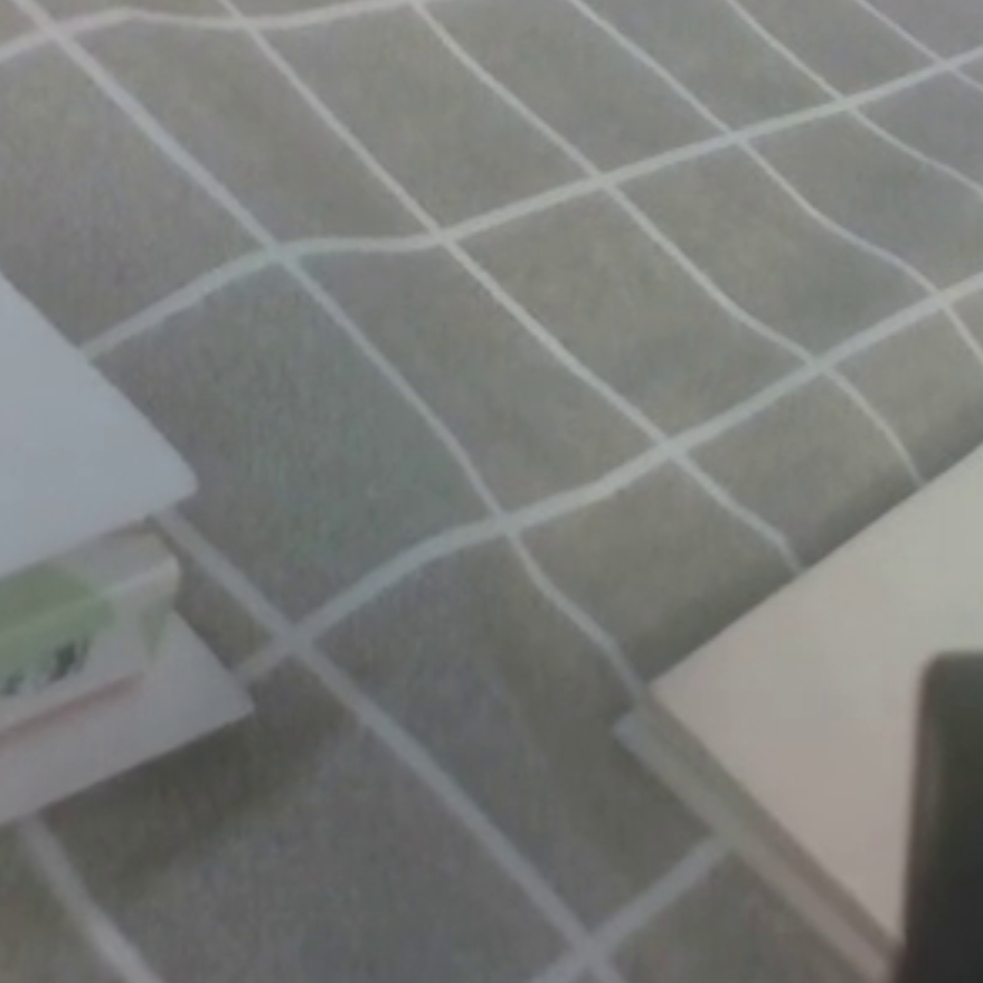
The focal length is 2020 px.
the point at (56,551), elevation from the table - 2cm
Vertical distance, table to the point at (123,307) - 0cm
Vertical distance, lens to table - 16cm
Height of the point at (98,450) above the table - 2cm
